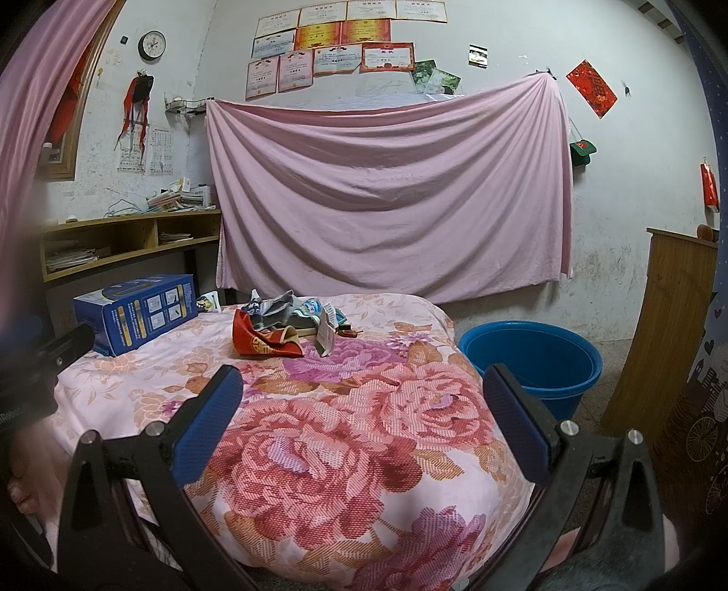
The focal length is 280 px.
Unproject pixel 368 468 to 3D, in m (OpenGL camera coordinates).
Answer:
(0.006, -0.108, -0.145)

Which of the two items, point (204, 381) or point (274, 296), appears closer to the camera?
point (204, 381)

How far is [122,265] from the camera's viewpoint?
0.72 m

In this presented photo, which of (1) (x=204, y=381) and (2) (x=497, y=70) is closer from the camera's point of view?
(1) (x=204, y=381)

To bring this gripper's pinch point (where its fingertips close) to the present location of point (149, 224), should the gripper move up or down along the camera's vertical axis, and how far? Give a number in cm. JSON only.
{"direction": "up", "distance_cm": 28.8}

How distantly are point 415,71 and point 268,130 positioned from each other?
0.80 m

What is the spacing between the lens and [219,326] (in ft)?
1.23

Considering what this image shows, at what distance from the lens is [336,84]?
1143 millimetres

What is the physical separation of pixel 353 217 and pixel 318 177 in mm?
250

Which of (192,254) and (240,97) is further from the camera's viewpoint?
(192,254)

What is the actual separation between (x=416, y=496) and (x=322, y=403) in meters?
0.11

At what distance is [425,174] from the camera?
1156mm

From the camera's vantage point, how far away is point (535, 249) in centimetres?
112.7

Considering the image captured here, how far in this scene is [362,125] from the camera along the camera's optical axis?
113.8cm

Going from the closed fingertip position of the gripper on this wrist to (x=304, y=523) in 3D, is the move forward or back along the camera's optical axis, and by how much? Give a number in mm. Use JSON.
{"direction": "back", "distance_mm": 19}

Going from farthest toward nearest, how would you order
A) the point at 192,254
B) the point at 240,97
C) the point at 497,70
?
the point at 192,254 > the point at 240,97 > the point at 497,70

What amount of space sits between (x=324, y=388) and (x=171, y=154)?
1671mm

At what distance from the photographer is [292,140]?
3.907 feet

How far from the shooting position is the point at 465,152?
1102mm

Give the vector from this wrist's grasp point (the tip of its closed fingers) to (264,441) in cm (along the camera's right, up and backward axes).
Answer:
(-6.6, -6.9, -3.6)

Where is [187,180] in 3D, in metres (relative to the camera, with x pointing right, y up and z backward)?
(-0.904, 0.578, -1.200)

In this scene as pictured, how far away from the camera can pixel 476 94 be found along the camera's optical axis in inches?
40.19

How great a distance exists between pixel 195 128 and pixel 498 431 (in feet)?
6.28

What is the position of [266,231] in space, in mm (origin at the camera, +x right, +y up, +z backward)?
(-442, 279, -1274)

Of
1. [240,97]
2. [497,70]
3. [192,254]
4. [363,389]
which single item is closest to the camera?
[363,389]

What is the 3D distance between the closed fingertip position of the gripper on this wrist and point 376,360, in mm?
178

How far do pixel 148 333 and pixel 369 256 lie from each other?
1.03m
